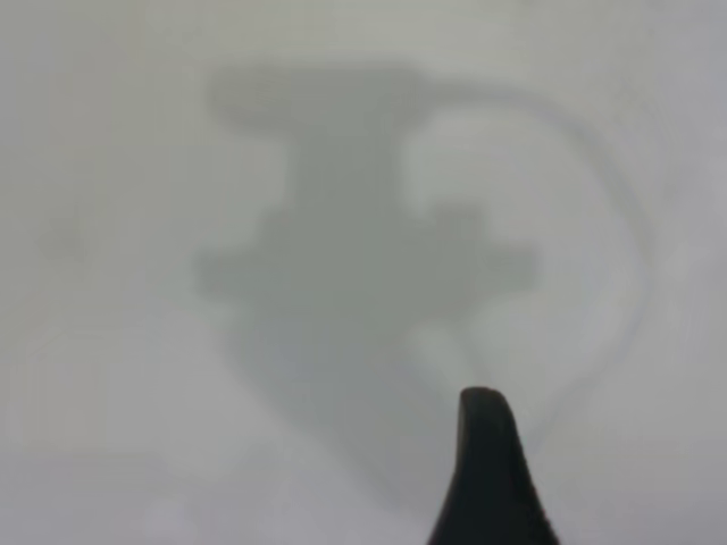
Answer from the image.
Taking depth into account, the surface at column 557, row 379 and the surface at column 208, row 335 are eighteen centimetres apart.
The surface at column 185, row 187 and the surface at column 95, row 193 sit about four centimetres from each other.
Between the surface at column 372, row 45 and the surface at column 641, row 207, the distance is fifteen centimetres.
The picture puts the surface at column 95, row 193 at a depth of thirty-three centimetres.
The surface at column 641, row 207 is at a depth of thirty-four centimetres.
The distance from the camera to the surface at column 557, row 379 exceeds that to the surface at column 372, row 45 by five centimetres.
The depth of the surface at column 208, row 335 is thirty-five centimetres.
